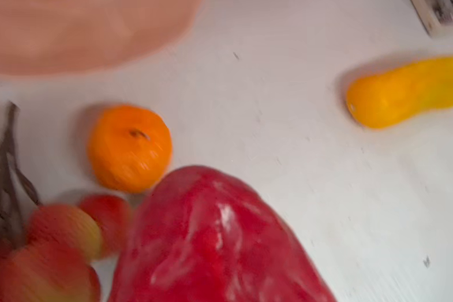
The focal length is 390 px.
Which of the round plastic orange near <131, 140> or the long yellow fruit near <440, 82> leaves more empty space between itself and the bottom of the image? the long yellow fruit
If the round plastic orange near <131, 140> and the long yellow fruit near <440, 82> swapped places, would the round plastic orange near <131, 140> end up farther right in the picture? yes
Which horizontal direction in the image must a gripper holding the round plastic orange near <131, 140> go to deliver it to the long yellow fruit near <440, 82>, right or left? right
